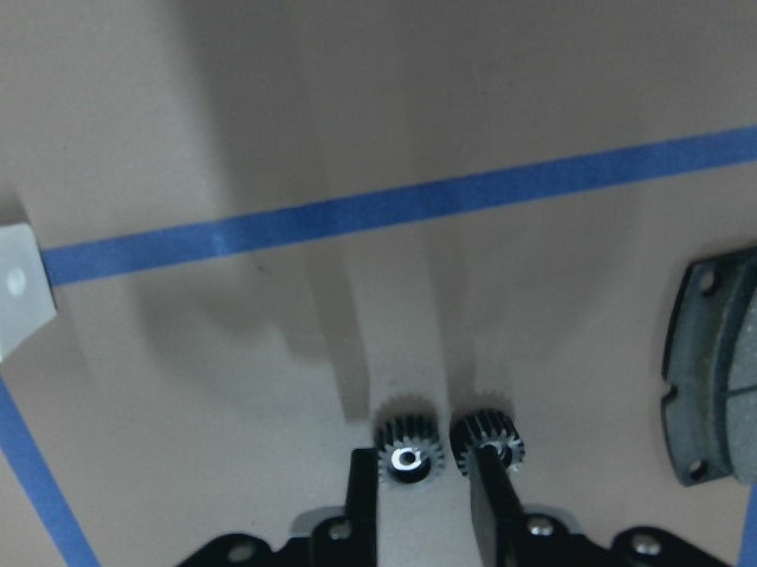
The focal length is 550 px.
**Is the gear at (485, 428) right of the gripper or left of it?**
Right

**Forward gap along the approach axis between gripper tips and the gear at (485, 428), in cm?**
0.9 cm

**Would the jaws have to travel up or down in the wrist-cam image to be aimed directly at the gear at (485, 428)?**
Up

